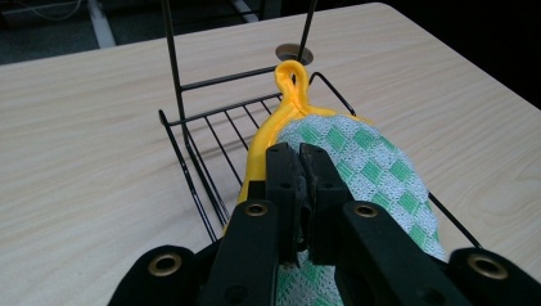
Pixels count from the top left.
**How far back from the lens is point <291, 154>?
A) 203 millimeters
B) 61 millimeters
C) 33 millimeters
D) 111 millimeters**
D

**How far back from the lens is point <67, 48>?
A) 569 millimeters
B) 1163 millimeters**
B

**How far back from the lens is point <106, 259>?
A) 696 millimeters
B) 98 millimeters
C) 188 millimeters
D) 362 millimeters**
C

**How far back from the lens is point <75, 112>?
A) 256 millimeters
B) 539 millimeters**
A

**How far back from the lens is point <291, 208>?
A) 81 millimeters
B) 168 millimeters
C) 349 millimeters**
A

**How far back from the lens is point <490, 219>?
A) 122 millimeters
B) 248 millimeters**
B

